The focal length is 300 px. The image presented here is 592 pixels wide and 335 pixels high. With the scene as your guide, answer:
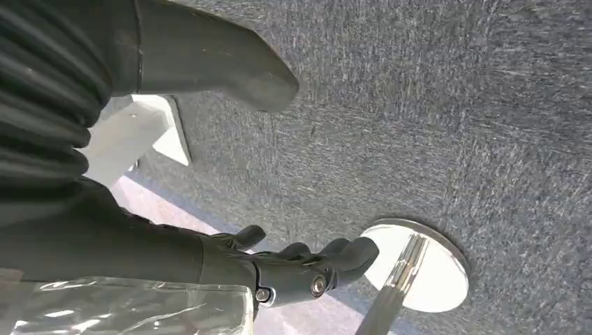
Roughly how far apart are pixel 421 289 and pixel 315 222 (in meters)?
0.372

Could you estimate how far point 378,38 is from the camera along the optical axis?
1.998 ft

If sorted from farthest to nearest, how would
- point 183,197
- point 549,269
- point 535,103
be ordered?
1. point 183,197
2. point 549,269
3. point 535,103

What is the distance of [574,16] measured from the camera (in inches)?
17.25

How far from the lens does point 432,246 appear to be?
757 millimetres

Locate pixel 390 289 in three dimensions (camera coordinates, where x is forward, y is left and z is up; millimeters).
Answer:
(784, -245, -312)

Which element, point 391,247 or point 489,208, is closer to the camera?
point 489,208

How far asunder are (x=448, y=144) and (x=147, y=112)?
43.42 inches

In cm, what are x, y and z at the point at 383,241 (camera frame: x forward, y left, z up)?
(83.9, -24.2, -20.1)

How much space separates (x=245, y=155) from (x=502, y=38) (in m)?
0.791

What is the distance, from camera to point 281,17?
0.712 meters

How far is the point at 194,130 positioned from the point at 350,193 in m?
0.673

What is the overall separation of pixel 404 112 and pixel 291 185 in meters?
0.466

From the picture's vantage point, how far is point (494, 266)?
71.5 centimetres

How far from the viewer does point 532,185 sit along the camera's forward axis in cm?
58.0

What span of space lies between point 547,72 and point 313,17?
0.450m

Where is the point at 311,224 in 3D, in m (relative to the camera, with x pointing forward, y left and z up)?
(1.042, -0.053, -0.189)

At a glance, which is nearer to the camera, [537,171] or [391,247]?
[537,171]

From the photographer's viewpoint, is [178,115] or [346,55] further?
[178,115]

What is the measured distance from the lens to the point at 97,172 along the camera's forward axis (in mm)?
1014

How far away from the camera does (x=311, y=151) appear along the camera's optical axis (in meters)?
0.877

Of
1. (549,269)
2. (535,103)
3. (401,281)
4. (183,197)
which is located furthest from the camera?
(183,197)

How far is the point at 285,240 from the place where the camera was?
3.909ft
